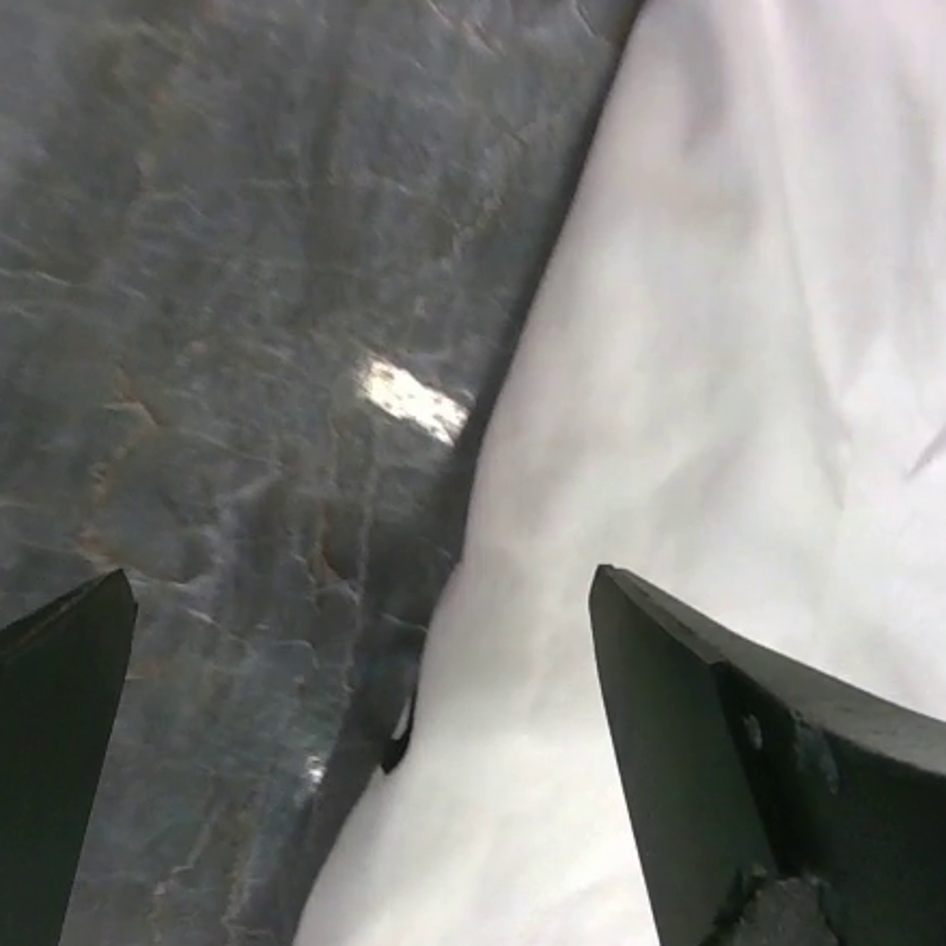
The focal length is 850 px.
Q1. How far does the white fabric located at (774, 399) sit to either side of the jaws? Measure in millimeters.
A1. right by 90mm

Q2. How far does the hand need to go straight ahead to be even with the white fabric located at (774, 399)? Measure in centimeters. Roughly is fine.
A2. 5cm

